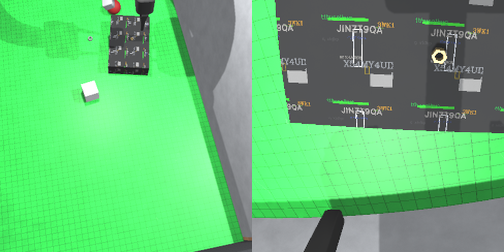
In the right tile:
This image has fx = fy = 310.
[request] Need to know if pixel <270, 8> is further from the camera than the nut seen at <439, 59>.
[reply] yes
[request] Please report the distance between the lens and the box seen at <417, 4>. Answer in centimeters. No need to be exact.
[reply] 20 cm
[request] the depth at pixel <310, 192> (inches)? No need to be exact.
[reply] 15 in
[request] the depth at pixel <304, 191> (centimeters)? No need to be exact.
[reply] 39 cm
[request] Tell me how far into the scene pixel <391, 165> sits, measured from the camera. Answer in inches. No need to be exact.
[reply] 14 in
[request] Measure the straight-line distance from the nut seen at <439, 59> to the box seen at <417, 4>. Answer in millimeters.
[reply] 42 mm
